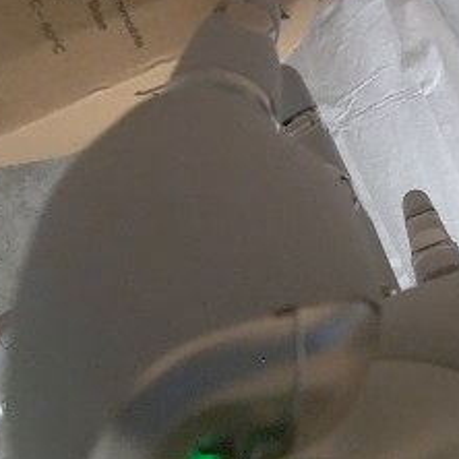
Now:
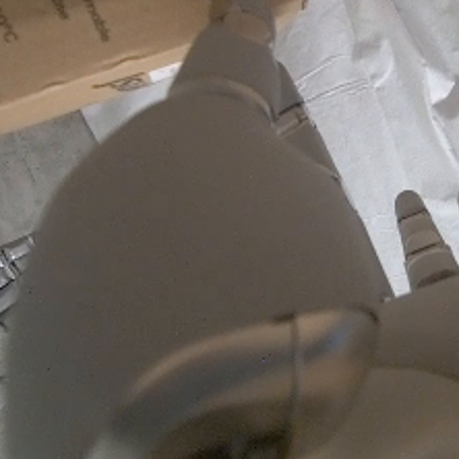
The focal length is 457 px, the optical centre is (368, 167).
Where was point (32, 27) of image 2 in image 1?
[76, 39]
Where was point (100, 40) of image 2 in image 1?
[135, 46]
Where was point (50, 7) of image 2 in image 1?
[91, 19]
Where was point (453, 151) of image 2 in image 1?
out of view
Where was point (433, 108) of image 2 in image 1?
out of view
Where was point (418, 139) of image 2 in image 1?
out of view
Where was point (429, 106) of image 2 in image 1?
out of view
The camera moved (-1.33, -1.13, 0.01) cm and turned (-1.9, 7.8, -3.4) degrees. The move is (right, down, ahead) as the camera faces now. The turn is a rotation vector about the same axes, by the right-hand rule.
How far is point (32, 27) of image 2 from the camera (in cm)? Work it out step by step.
Match in image 1: (76, 39)
Lens distortion: small, but non-square pixels can throw off triangulation
Depth ≈ 13.1 cm
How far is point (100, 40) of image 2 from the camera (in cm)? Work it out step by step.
Match in image 1: (135, 46)
Lens distortion: small, but non-square pixels can throw off triangulation
Depth ≈ 13.8 cm
